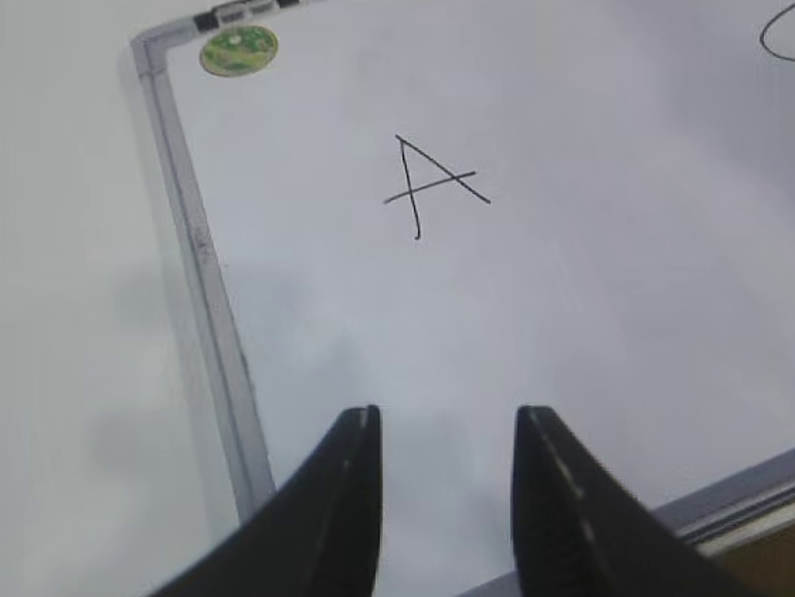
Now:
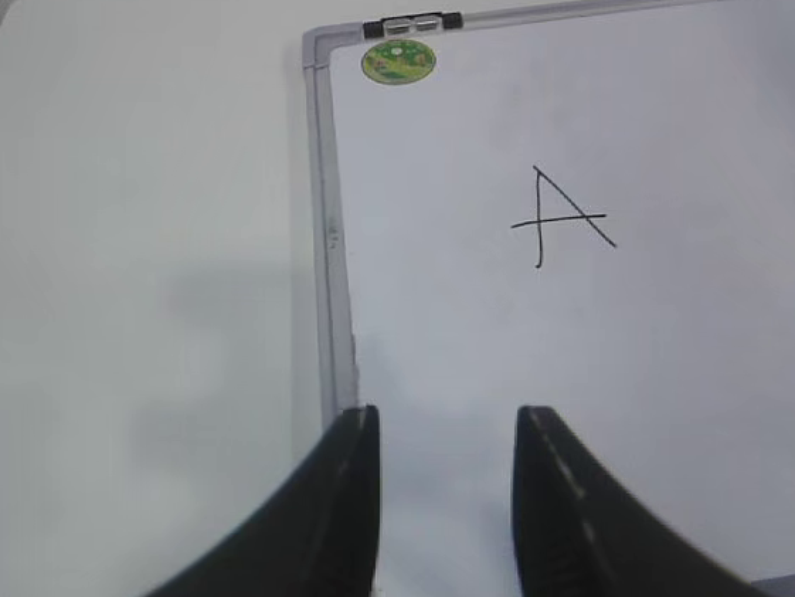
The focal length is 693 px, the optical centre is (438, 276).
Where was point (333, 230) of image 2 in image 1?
[201, 244]
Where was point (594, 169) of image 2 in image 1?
[457, 126]
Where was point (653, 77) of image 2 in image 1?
[500, 20]
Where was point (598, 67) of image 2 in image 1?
[444, 20]
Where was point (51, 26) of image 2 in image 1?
out of view
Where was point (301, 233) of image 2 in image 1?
[168, 253]
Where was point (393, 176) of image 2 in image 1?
[254, 174]
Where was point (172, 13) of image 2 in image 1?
out of view
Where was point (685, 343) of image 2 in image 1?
[570, 284]
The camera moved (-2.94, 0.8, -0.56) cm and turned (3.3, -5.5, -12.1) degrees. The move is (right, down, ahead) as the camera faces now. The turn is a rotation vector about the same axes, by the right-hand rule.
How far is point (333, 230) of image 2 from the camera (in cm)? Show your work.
Match in image 1: (201, 244)
Lens distortion: small
Without the rotation = (201, 244) rotated by (-3.3, 5.5, 12.1) degrees = (281, 243)
Disparity in x = 281 - 333 = -52 px
Pixels from centre = 281 - 438 = -157 px
Depth = (focal length * move right - pixels from centre * move ahead) / disparity = (693 * (-2.94) - (-157) * (-0.56)) / (-52) = (-2037.42 - 87.92) / (-52) = -2125.34 / (-52) = 40.9 cm
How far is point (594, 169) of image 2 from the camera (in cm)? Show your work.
Match in image 1: (457, 126)
Lens distortion: small
Without the rotation = (457, 126) rotated by (-3.3, 5.5, 12.1) degrees = (550, 180)
Disparity in x = 550 - 594 = -44 px
Pixels from centre = 550 - 438 = 112 px
Depth = (focal length * move right - pixels from centre * move ahead) / disparity = (693 * (-2.94) - 112 * (-0.56)) / (-44) = (-2037.42 - (-62.72)) / (-44) = -1974.7 / (-44) = 44.9 cm
